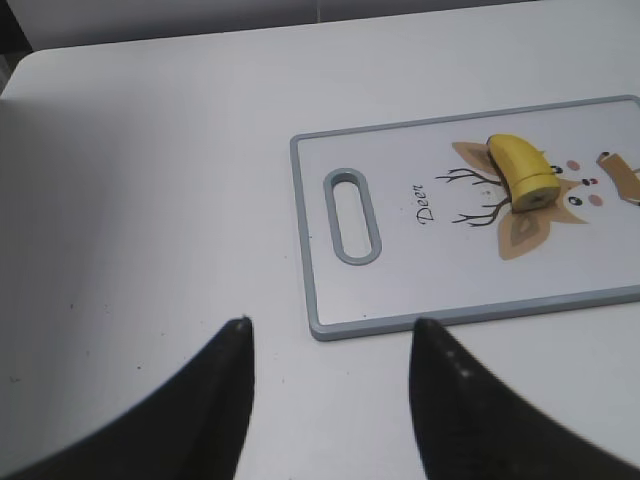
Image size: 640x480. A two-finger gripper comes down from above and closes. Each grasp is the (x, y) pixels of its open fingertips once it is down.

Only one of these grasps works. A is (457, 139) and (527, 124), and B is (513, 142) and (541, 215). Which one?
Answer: B

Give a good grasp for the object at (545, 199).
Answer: [[474, 181], [564, 171]]

